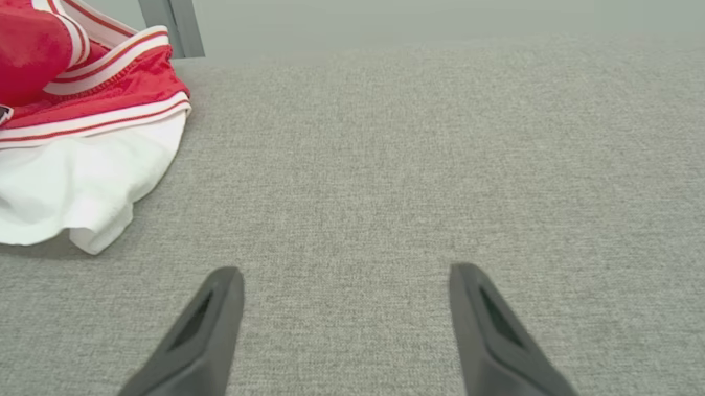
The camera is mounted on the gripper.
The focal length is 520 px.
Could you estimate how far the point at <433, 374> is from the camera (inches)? Roughly 6.9 in
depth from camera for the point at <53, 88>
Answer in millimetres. Roughly 323 mm
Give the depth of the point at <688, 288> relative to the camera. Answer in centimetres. Roughly 20.1 cm
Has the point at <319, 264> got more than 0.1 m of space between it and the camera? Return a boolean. True
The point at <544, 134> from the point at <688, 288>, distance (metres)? Roughly 0.114 m
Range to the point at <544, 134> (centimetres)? Roughly 28.8 cm
